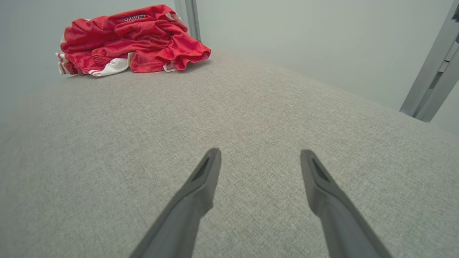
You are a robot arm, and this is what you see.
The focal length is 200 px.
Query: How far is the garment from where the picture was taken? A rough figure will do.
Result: 14 inches
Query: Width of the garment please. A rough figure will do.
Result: 4 inches
